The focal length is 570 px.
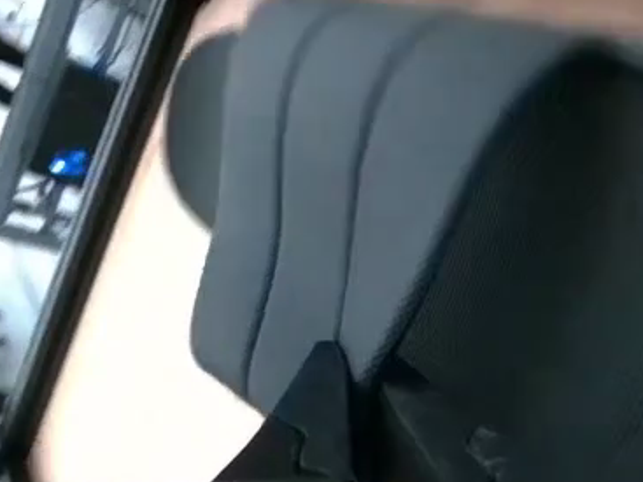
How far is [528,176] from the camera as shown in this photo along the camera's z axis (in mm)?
126

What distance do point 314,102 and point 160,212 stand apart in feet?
0.62

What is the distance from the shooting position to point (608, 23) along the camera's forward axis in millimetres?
138

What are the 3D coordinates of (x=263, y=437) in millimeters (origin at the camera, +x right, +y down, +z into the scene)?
(-7, 24, 68)

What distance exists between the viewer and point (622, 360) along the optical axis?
114 millimetres

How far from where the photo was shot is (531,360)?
12.2cm

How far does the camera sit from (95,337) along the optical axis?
0.32 m

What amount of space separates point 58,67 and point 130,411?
2.25 meters

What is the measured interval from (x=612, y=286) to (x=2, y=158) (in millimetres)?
2611

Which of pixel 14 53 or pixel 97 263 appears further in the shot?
pixel 14 53

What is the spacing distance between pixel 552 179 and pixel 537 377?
4.3 centimetres

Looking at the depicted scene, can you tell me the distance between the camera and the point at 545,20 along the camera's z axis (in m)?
0.15

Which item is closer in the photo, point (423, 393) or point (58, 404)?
point (423, 393)

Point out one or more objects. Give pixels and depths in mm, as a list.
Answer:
- wide black strap (402, 176): 101 mm

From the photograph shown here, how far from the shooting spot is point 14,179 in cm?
236.6

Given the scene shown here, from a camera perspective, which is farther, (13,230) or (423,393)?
(13,230)

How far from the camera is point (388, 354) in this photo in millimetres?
94

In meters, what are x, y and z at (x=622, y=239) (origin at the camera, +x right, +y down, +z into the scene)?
(0.062, 0.000, 0.117)
